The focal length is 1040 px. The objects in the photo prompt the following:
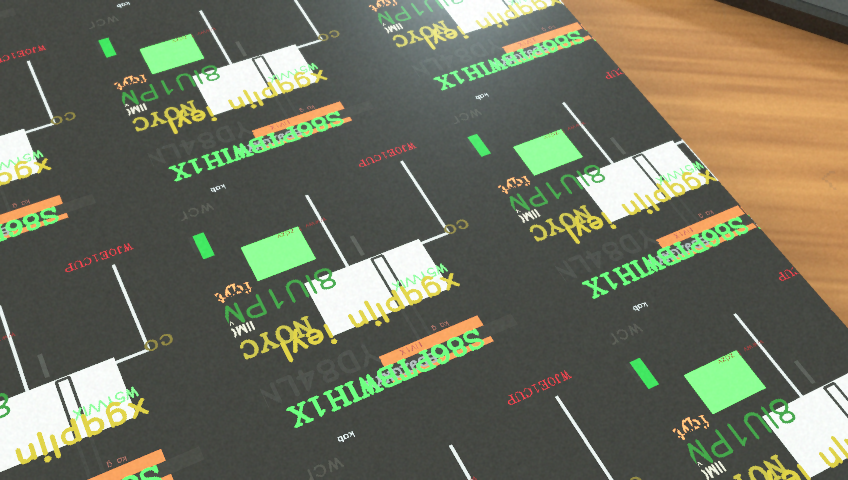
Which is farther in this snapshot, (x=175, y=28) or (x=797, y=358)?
(x=175, y=28)

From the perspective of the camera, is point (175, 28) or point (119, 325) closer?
point (119, 325)

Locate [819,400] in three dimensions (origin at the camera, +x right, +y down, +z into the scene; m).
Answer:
(0.072, 0.029, 0.191)

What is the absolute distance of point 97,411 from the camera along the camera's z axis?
18.3 cm

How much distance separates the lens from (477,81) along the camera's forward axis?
0.777 feet

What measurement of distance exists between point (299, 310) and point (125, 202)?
0.146ft

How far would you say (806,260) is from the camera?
22.7 centimetres

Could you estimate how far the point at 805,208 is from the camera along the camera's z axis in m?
0.236

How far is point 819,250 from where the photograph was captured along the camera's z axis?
0.229 metres

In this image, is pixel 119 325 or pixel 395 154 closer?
pixel 119 325

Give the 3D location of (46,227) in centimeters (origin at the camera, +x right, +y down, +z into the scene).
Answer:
(-7.5, -0.2, 20.7)

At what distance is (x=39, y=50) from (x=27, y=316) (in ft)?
0.238

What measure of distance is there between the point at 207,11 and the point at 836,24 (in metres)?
0.157

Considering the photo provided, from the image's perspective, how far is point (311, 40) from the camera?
0.796 ft

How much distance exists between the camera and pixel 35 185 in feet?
0.699

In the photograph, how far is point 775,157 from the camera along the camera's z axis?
0.245 meters

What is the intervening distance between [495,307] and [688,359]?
3.7 cm

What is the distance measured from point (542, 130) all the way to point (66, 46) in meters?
0.110

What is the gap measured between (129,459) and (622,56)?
0.156 metres

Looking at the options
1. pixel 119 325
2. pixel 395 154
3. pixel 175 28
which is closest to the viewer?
pixel 119 325

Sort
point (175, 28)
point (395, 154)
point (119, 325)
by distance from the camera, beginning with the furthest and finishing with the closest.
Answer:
point (175, 28) > point (395, 154) > point (119, 325)

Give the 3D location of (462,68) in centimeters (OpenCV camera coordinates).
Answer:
(0.9, -3.9, 23.9)

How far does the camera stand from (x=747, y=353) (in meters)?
0.196
